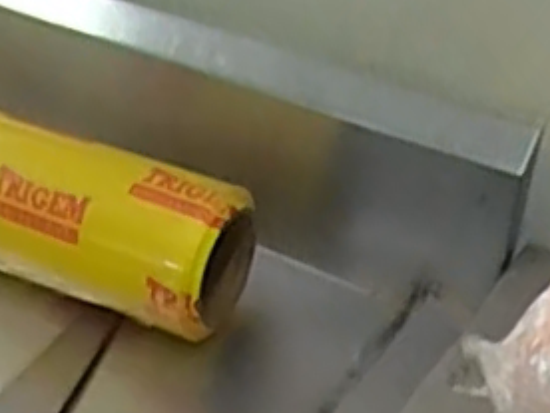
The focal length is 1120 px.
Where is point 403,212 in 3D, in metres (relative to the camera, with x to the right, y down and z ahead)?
(0.089, 0.004, 0.792)

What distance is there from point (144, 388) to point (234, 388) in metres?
0.059

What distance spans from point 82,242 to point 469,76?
0.299 meters

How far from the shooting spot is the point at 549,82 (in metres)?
0.786

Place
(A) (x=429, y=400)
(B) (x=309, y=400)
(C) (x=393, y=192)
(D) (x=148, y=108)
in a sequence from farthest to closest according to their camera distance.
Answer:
(D) (x=148, y=108) → (C) (x=393, y=192) → (B) (x=309, y=400) → (A) (x=429, y=400)

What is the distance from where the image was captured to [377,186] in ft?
2.618

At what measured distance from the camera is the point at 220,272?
76.2 cm

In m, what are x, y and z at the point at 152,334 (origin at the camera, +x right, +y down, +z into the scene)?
(-0.083, 0.087, 0.759)

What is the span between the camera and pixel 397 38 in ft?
2.711

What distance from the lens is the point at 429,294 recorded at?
0.792 m

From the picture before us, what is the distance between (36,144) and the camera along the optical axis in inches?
31.98

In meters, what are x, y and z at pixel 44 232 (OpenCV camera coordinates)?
(-0.156, 0.018, 0.751)

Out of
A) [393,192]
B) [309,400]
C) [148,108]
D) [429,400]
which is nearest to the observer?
[429,400]

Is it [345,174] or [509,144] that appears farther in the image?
[345,174]

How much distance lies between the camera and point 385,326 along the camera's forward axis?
790 mm

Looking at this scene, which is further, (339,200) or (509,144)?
(339,200)

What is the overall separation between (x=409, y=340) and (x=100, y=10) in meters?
0.615

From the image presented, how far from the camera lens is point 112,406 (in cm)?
70.3

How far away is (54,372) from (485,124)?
321mm

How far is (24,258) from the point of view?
77.6 cm

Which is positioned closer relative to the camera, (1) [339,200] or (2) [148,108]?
(1) [339,200]

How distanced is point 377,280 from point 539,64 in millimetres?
186

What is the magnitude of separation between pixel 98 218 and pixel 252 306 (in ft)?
0.447
